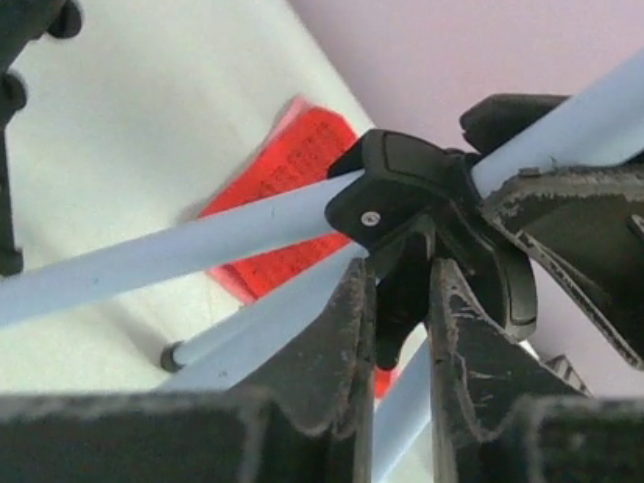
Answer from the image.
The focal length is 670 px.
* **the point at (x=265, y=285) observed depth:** 55 centimetres
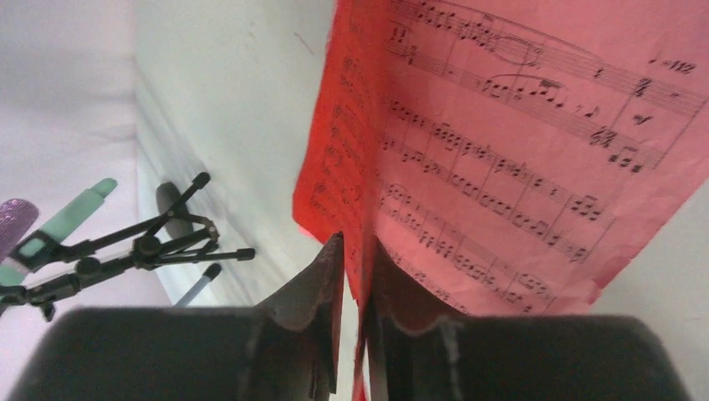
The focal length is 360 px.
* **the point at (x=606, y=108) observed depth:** 14 centimetres
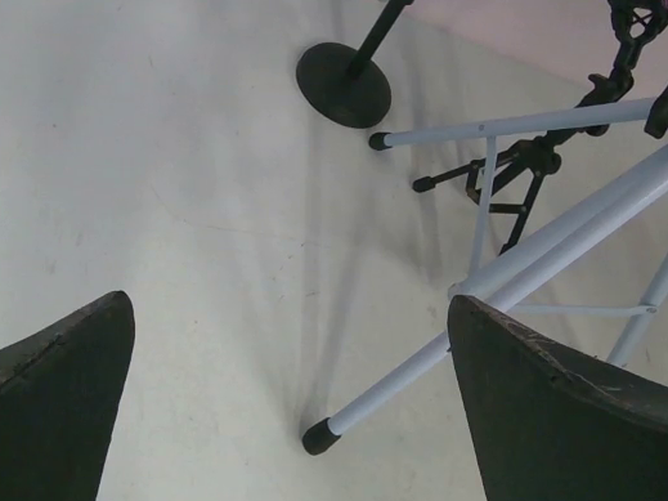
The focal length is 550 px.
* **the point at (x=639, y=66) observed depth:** 84 centimetres
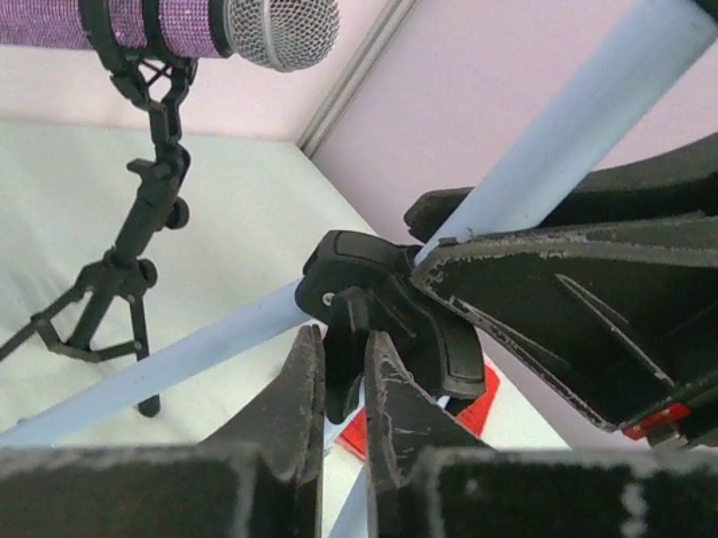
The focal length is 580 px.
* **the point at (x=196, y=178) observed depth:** 71 centimetres
